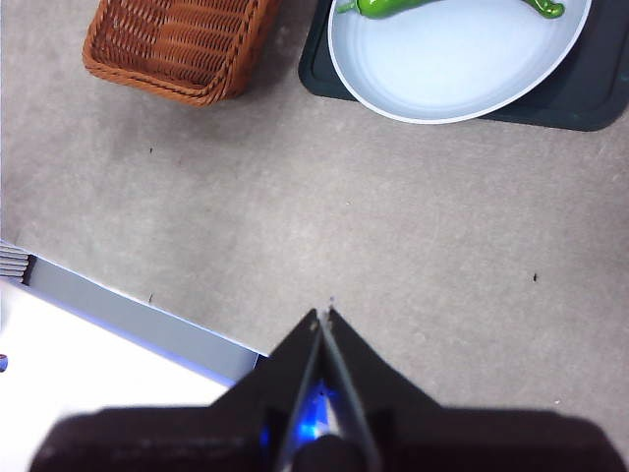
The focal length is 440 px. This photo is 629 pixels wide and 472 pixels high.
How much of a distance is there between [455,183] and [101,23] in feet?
1.270

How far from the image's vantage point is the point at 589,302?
30.7 cm

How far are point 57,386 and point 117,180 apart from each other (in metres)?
0.235

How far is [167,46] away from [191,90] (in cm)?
14.0

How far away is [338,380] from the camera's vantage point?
97 millimetres

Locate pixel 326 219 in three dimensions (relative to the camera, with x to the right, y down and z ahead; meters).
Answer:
(0.004, -0.013, 0.391)

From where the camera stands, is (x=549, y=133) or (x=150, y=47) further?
(x=150, y=47)

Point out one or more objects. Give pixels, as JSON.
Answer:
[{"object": "pepper", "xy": [393, 7]}]

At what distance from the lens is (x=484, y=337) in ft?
1.076

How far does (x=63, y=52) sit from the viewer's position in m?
0.566

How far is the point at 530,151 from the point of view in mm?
339

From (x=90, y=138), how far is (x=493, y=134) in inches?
17.33

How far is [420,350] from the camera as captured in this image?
34.3 centimetres

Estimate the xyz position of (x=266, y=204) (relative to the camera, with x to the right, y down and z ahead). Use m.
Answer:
(-0.052, -0.029, 0.416)

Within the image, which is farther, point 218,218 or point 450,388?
point 218,218

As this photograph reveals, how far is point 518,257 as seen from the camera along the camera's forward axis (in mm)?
329

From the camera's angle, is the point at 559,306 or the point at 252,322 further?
the point at 252,322

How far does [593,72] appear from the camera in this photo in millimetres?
328
